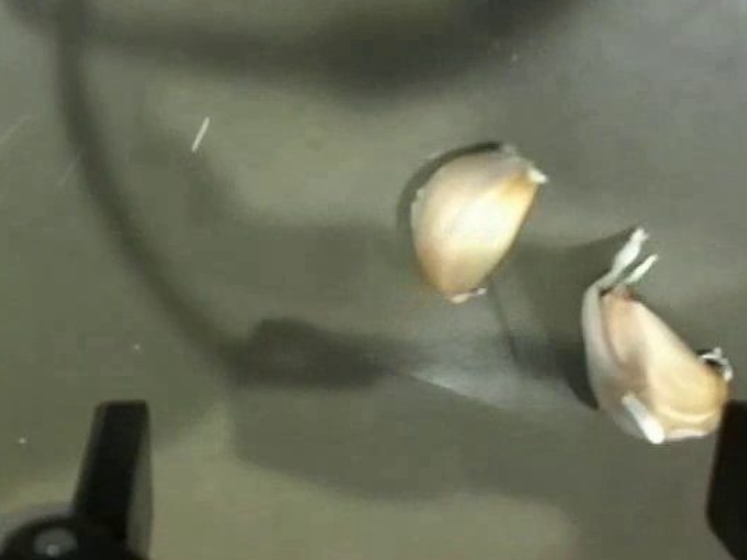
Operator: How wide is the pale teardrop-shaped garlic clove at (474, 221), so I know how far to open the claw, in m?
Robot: About 0.028 m.
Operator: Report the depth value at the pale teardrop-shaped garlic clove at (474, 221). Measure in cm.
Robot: About 19.4 cm.
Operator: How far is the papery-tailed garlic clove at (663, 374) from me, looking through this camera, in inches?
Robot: About 8.1 in.
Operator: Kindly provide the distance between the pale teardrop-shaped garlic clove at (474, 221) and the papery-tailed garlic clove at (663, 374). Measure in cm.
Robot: About 5.1 cm.
